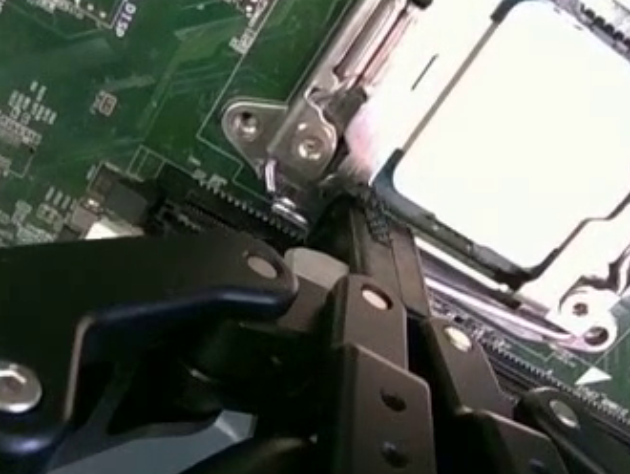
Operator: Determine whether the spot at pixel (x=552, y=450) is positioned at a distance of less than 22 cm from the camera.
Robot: Yes
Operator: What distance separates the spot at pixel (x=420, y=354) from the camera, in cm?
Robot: 12.1 cm
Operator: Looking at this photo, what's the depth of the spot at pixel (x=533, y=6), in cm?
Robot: 13.5 cm
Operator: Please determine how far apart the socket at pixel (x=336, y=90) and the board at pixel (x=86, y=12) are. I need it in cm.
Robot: 4.9 cm
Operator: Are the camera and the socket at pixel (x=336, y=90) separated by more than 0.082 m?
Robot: Yes
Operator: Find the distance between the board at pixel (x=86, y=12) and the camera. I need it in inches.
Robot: 5.7 in
